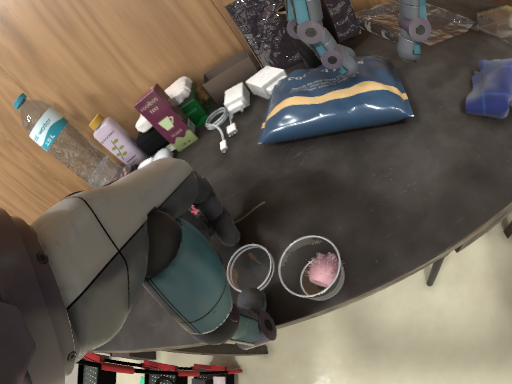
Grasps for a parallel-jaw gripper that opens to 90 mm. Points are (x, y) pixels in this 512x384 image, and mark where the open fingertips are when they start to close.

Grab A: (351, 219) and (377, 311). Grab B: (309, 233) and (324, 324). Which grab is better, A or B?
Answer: B

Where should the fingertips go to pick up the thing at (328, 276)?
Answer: [[288, 306], [349, 243]]

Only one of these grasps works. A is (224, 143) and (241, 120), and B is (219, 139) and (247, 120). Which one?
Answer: B

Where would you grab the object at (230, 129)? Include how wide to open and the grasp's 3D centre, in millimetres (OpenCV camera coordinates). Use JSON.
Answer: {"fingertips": [[222, 137], [243, 125]], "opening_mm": 38, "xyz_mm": [-34, -90, 349]}

